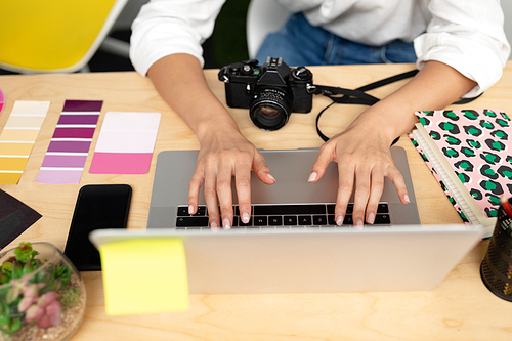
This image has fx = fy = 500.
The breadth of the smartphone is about 66 mm.
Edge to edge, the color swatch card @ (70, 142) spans 54 mm.
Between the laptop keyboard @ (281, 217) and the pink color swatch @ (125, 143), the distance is 257 mm.
